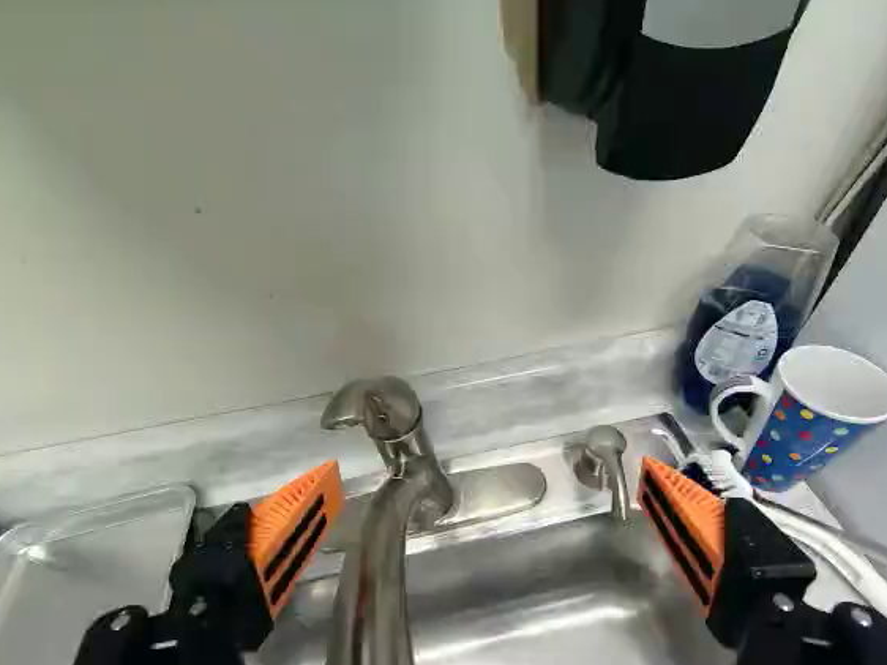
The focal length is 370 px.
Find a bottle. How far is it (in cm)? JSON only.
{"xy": [741, 343], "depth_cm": 35.7}
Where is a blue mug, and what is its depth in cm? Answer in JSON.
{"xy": [813, 433], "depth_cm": 31.3}
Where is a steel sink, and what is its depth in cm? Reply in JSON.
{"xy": [551, 642], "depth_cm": 48.4}
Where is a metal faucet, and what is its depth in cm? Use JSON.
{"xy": [379, 602], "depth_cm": 17.4}
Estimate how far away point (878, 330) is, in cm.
31.5
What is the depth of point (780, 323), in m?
0.33
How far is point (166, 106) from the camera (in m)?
0.22
